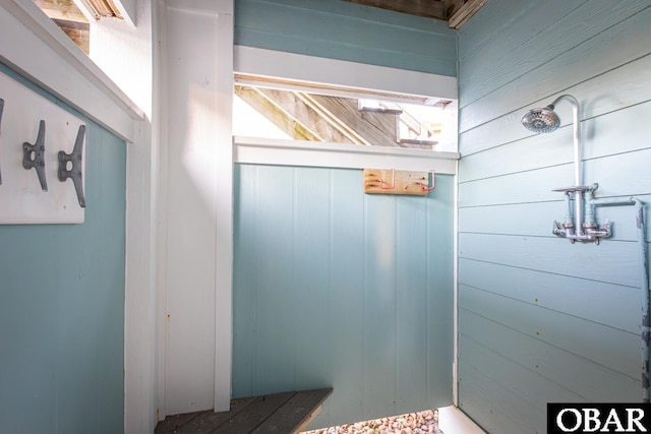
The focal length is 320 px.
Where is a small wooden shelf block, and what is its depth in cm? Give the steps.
Position in the image: (397, 182)
Edge pixels: (364, 180), (432, 182)
Size in pixels = √((432 - 364)² + (182 - 180)²) = 68 px
Real size ≈ 36.0 cm
Distance from the camera = focal length · real size / size in pixels = 320 · 36.0 / 68 = 169.4 cm
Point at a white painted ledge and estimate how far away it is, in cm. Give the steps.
Position in the image: (340, 155)
Edge pixels: (234, 148), (456, 163)
Size in pixels = √((456 - 234)² + (163 - 148)²) = 223 px
Real size ≈ 113.4 cm
Distance from the camera = focal length · real size / size in pixels = 320 · 113.4 / 223 = 162.7 cm
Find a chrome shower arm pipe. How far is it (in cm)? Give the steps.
Position in the image: (576, 134)
Edge pixels: (568, 95), (581, 184)
Size in pixels = √((581 - 568)² + (184 - 95)²) = 90 px
Real size ≈ 33.5 cm
Distance from the camera = focal length · real size / size in pixels = 320 · 33.5 / 90 = 119.1 cm
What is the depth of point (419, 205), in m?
1.731
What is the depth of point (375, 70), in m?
1.670
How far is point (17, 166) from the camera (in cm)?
75.0
